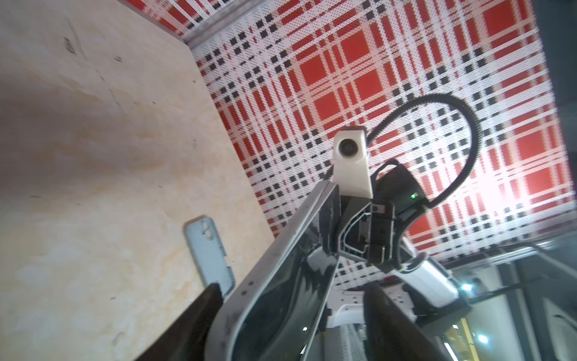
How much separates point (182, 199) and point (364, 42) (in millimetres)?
650

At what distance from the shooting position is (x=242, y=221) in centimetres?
55.5

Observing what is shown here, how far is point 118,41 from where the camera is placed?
1.244 feet

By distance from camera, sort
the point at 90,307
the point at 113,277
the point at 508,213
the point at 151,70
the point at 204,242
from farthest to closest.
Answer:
the point at 508,213 > the point at 151,70 > the point at 204,242 > the point at 113,277 > the point at 90,307

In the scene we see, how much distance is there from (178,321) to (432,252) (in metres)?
0.872

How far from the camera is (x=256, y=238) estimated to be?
59.3 cm

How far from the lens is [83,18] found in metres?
0.329

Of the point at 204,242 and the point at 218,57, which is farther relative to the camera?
the point at 218,57

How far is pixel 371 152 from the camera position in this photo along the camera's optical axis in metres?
0.684

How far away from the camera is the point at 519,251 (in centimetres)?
65.8

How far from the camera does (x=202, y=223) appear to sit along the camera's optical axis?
0.409 metres

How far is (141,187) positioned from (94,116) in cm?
10.9

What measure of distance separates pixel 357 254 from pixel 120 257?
28.9cm

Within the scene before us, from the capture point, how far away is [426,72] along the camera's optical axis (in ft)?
2.016

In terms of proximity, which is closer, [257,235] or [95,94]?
[95,94]

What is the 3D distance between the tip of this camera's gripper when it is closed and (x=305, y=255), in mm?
30

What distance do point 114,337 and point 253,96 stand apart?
64.4cm

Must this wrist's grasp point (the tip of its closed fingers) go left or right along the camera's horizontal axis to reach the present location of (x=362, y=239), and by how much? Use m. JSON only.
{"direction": "right", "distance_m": 0.077}

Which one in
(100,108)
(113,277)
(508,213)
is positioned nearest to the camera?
(113,277)

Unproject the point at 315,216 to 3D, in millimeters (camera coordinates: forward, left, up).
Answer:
(133, -15, -23)

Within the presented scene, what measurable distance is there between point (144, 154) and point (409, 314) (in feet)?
1.985

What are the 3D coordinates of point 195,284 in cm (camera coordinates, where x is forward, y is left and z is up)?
(34.3, 16.6, -16.7)

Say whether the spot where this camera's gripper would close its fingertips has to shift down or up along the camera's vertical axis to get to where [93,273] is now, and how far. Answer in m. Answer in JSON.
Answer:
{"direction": "down", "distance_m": 0.047}

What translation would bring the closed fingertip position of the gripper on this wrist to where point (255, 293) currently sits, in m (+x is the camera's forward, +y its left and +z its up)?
(-0.018, 0.013, 0.011)

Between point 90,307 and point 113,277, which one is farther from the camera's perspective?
point 113,277

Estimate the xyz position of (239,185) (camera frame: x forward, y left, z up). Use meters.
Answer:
(0.616, 0.161, -0.019)

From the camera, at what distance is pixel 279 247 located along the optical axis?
3.87 inches
